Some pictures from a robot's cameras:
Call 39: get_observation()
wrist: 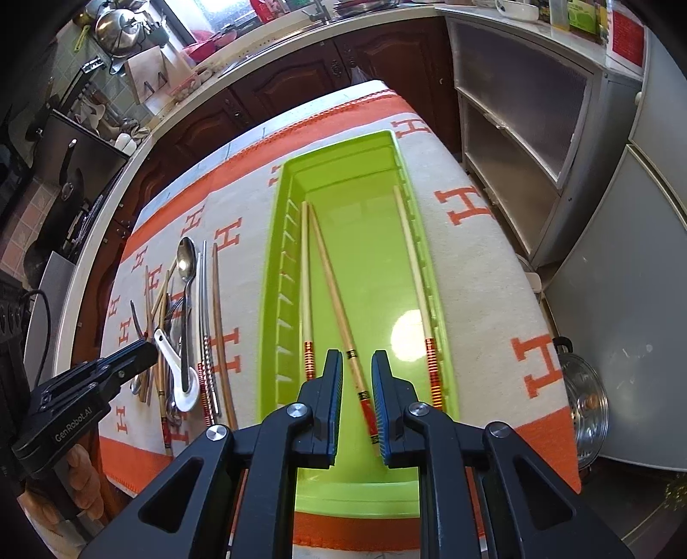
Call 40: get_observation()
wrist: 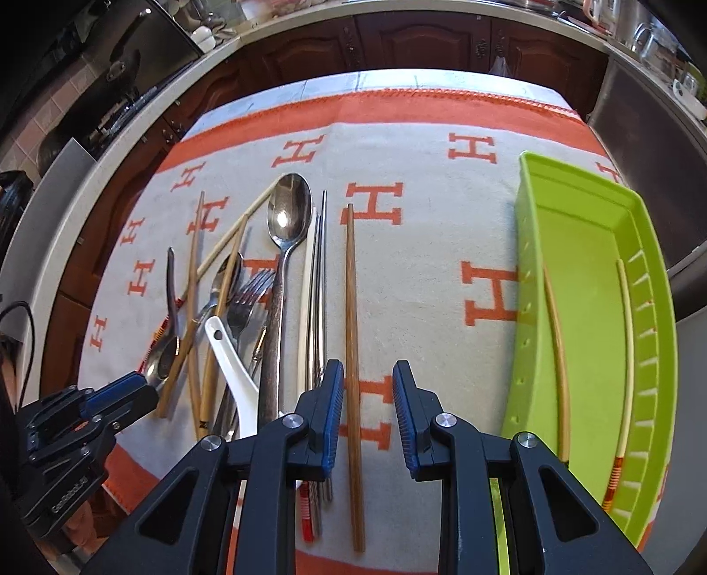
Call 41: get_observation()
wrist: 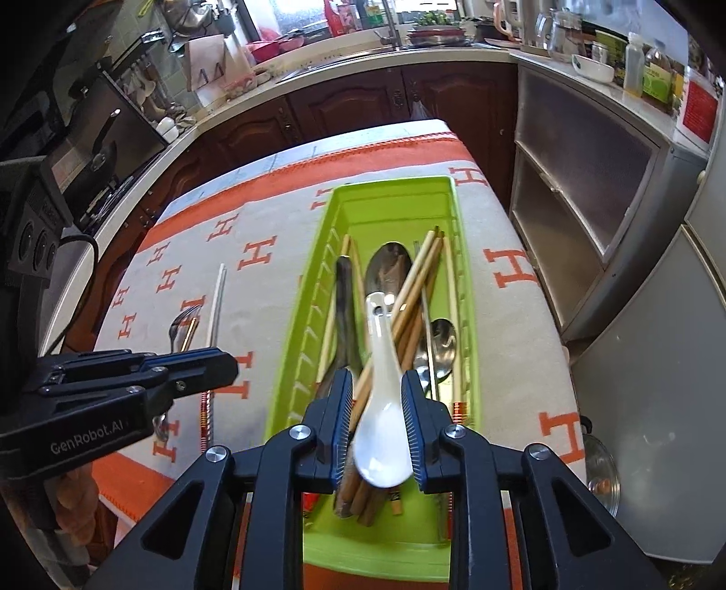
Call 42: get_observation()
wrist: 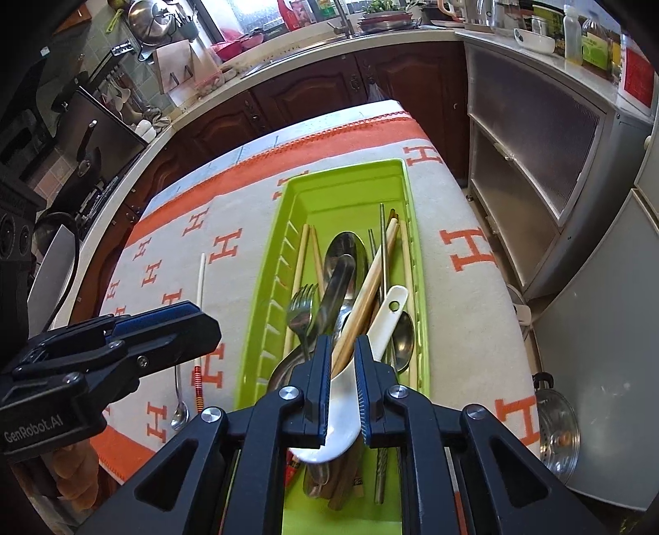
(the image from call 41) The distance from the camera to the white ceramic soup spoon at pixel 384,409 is 15.8cm.
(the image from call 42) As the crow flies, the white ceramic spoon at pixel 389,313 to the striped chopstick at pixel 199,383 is 19.2cm.
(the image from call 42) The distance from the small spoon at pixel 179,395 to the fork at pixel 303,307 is 17.4cm.
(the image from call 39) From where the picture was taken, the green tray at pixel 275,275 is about 19.6cm away.
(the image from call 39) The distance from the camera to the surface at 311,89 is 67.9cm.
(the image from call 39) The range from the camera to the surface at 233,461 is 6.2cm.
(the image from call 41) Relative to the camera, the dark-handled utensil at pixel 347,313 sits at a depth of 20.0cm.
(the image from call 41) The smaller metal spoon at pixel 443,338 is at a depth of 18.6cm.
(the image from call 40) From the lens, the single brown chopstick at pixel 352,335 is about 16.5cm away.
